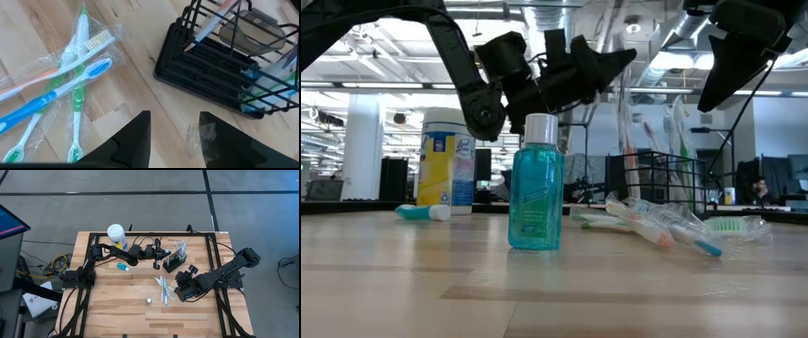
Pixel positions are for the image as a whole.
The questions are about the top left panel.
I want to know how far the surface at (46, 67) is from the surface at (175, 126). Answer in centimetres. 16.0
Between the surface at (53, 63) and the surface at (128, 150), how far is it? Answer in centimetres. 20.4
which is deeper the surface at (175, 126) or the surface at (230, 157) surface at (175, 126)
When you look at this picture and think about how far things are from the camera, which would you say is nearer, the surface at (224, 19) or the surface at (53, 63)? surface at (224, 19)
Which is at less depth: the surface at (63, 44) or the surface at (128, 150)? surface at (128, 150)
